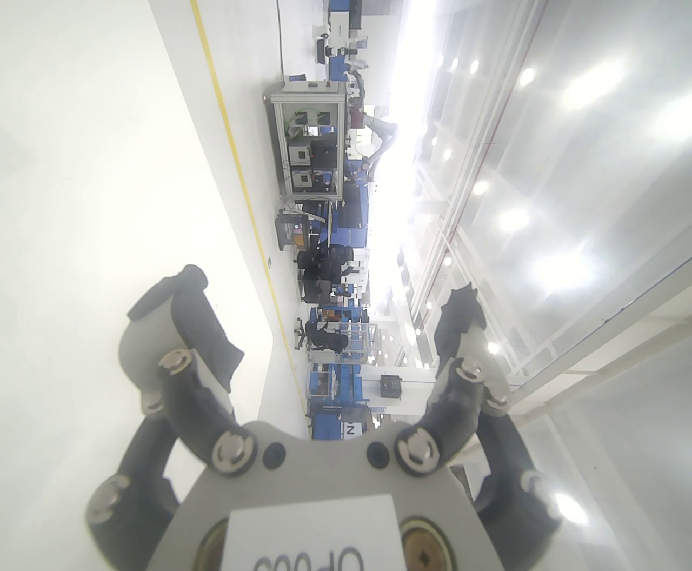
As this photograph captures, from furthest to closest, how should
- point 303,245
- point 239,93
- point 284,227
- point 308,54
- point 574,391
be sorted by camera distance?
1. point 308,54
2. point 574,391
3. point 303,245
4. point 284,227
5. point 239,93

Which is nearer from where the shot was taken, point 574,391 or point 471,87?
point 574,391

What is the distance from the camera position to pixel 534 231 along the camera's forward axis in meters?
4.739

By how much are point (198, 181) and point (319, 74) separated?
24.082 feet

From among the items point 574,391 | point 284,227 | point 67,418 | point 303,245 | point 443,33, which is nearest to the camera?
point 67,418

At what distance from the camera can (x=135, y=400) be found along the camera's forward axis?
0.317 m

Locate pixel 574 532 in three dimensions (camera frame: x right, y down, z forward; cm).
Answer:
(405.7, 418.1, 404.5)

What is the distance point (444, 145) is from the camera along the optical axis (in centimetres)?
702.2

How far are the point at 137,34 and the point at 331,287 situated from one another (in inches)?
190.36

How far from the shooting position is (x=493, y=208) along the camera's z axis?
584.1 centimetres

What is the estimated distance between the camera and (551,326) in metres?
4.415

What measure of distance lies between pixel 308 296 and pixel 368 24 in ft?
22.014

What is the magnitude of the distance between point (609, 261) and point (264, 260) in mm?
4881

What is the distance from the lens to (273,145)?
3.098 m

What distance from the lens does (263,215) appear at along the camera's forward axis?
2.797 meters

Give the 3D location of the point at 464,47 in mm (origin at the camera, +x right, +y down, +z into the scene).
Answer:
(3253, -5834, 5972)

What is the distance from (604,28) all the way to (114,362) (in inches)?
263.23

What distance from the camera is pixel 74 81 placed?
0.772 feet

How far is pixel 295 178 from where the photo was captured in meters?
3.346

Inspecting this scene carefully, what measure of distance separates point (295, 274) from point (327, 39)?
6.268 m

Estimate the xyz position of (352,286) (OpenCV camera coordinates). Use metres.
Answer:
(0.477, 0.064, 5.714)

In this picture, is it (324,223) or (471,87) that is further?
(471,87)

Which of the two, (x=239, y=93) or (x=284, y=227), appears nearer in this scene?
(x=239, y=93)
